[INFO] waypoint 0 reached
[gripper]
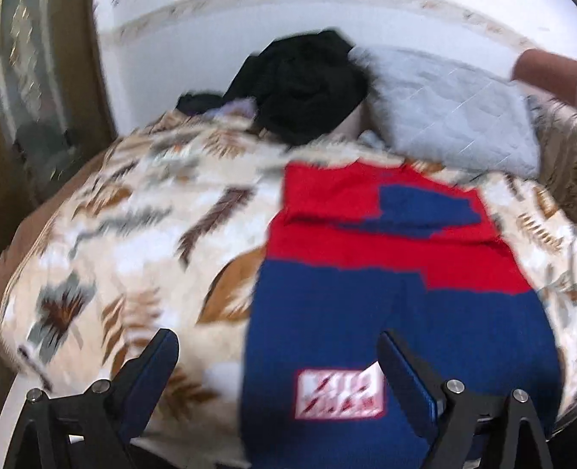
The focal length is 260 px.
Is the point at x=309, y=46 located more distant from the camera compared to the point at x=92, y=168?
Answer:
yes
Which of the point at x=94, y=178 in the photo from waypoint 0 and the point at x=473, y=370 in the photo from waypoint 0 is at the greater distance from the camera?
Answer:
the point at x=94, y=178 in the photo from waypoint 0
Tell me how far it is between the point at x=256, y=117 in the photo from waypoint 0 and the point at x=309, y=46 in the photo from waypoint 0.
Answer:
0.345 m
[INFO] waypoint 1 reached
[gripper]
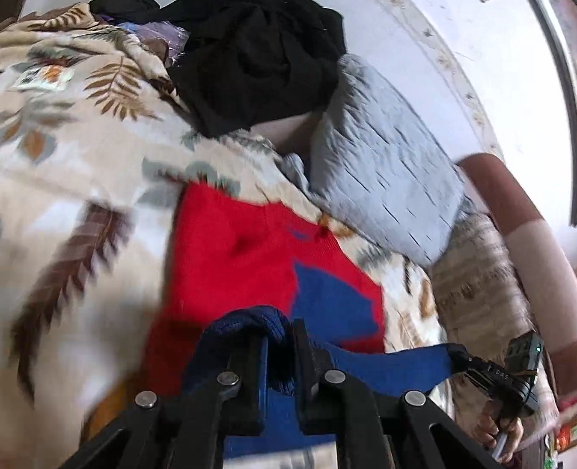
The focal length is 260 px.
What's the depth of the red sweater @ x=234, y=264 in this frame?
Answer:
0.275 m
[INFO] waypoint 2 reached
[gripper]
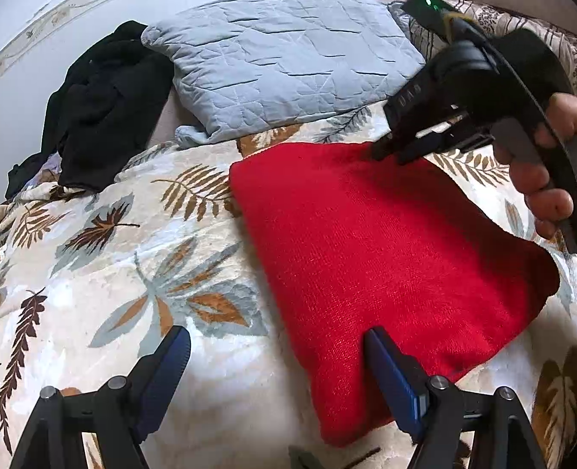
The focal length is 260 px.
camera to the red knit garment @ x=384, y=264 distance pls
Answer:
0.138 m
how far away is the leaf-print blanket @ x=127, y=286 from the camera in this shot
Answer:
0.217 m
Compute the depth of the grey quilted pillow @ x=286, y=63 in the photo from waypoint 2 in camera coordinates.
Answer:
0.393 m
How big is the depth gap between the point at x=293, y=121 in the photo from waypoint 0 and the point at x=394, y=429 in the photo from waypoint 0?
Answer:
0.484 m
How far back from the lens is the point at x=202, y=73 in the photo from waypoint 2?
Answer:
0.362 m
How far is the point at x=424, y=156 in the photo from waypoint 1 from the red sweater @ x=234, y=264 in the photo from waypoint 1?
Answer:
0.563 m
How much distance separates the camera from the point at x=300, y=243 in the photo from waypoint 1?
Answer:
0.382 m
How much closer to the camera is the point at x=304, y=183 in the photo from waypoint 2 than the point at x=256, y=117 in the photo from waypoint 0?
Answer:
0.490 m
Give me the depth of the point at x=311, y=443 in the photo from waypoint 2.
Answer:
0.113 m
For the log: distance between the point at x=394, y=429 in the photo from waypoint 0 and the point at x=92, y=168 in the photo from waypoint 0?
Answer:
0.870 m
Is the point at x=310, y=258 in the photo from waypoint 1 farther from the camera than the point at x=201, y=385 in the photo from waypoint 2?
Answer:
yes
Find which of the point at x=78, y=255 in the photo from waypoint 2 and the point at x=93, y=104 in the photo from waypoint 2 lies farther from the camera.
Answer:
the point at x=93, y=104 in the photo from waypoint 2
